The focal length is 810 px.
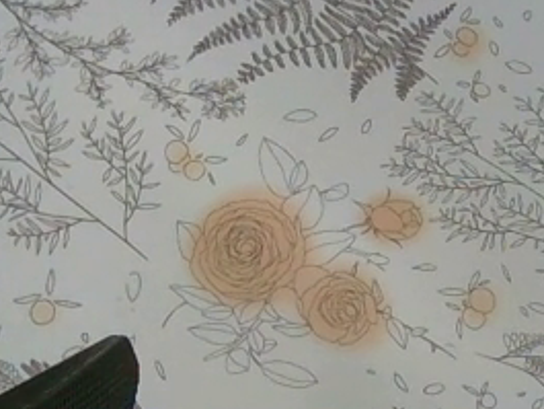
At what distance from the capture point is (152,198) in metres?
0.313

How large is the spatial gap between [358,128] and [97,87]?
10.4 centimetres

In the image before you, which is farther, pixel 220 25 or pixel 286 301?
pixel 220 25

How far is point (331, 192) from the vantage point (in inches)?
12.15

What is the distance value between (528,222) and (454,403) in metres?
0.074

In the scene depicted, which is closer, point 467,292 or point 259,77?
point 467,292

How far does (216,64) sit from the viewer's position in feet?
1.081

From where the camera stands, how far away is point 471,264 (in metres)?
0.295

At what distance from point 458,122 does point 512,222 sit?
46mm

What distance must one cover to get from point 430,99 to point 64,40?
148mm

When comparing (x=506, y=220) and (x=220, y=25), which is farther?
(x=220, y=25)

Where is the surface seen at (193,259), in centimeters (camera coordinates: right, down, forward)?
(-2.8, 2.1, 30.4)

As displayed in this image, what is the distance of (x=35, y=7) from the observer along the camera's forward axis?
344 mm

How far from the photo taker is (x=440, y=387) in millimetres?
282

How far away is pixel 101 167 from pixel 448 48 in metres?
0.145

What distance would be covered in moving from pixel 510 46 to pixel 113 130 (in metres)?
0.161

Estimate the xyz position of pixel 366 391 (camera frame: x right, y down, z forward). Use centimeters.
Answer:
(3.4, 6.7, 28.4)

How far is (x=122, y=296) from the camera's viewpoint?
30.2 centimetres

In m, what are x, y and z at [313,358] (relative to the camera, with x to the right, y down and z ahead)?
(0.015, 0.056, 0.289)

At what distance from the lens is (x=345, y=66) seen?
0.325m

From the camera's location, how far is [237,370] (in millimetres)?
290
